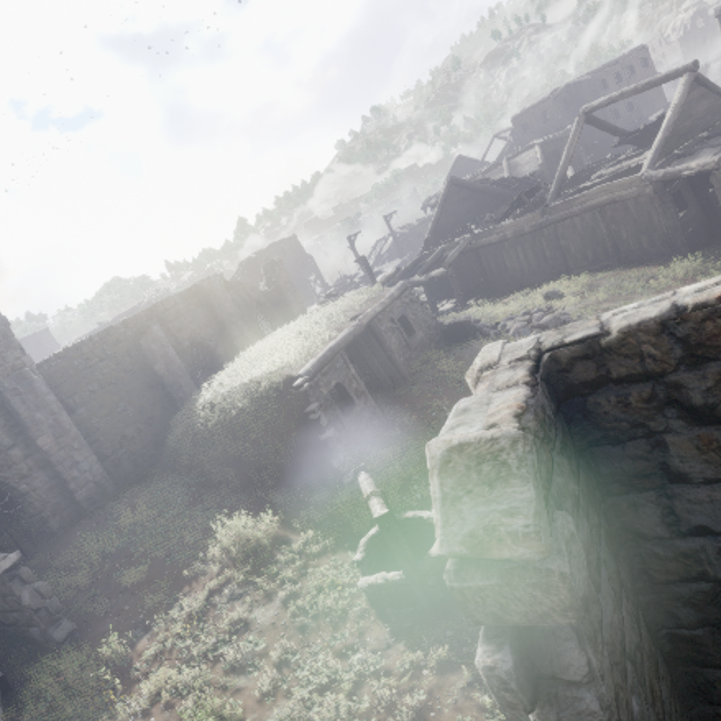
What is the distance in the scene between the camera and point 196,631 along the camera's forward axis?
9.63 meters

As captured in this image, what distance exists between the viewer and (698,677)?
4287 mm

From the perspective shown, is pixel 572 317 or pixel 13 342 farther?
pixel 572 317

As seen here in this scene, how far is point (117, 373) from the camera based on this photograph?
1792 cm

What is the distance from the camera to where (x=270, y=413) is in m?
13.8

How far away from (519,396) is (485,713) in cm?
591

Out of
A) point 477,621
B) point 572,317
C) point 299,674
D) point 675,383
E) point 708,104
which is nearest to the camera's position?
point 477,621

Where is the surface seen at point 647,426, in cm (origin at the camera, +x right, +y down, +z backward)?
(187, 45, -366)

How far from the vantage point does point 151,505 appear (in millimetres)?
14355

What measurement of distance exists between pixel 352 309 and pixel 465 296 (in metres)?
14.4

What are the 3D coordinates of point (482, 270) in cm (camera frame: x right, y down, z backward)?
(648, -484, -2999)

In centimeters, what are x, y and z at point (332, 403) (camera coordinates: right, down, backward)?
(-80, 118, -1401)

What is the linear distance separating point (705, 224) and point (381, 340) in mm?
15160

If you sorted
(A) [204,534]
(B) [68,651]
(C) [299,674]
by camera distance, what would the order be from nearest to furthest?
(C) [299,674] → (B) [68,651] → (A) [204,534]

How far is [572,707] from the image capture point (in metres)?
2.69

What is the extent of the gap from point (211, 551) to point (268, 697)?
4.64m

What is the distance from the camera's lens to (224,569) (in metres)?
11.3

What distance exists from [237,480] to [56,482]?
5871 millimetres

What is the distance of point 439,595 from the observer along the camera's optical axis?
28.9ft

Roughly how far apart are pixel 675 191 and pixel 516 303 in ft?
23.1

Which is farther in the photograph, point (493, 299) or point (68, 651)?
point (493, 299)

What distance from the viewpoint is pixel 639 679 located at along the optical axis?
333 centimetres
